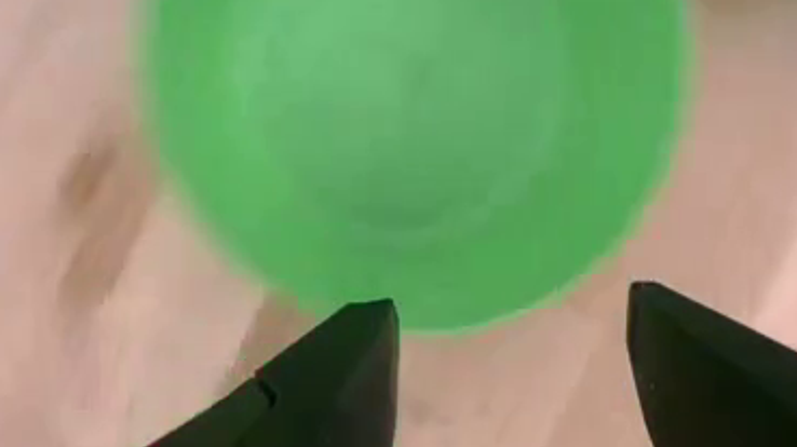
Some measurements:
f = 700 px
To center the gripper's aim on the green bowl seen at (415, 70), which vertical direction in the camera picture?
Answer: up
Can you see if the green bowl seen at (415, 70) is left of the fingertips?
Answer: yes
How much further along its pointing direction must the tool tip go to reach the level of the green bowl seen at (415, 70) in millimeters? A rough figure will do.
Answer: 96 mm
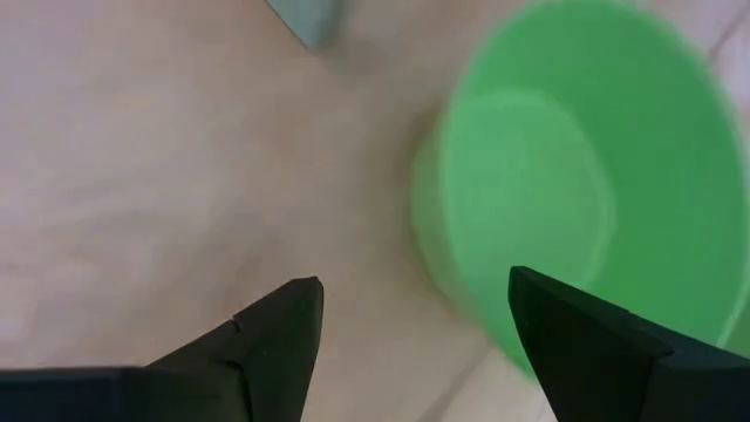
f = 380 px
To center the gripper's aim on the green bowl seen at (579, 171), which vertical direction in the camera picture?
Answer: up
Can you see if the green bowl is left of the fingertips?
Answer: no
How much further along its pointing direction must the tool tip go to reach the level of the green bowl in millimeters? A rough figure will do.
Answer: 55 mm
